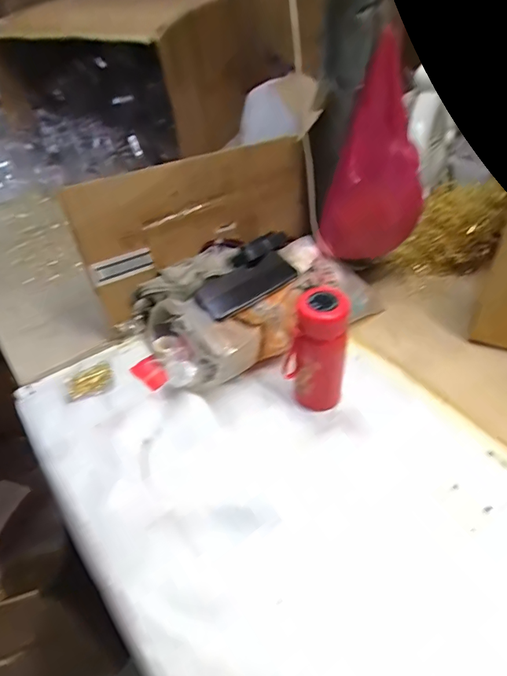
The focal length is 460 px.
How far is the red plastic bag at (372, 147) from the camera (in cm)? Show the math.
Opposite edges: (397, 38), (329, 254)
Physical size ≈ 34.6 cm
Size in the image = √((397 − 329)² + (254 − 38)²) = 226 px
Depth = focal length × physical size ÷ size in the image = 460 × 34.6 ÷ 226 = 70.4 cm
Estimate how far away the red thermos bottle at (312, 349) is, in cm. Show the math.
Opposite edges: (325, 285), (309, 410)
Physical size ≈ 17.1 cm
Size in the image = √((325 − 309)² + (410 − 285)²) = 126 px
Depth = focal length × physical size ÷ size in the image = 460 × 17.1 ÷ 126 = 62.4 cm
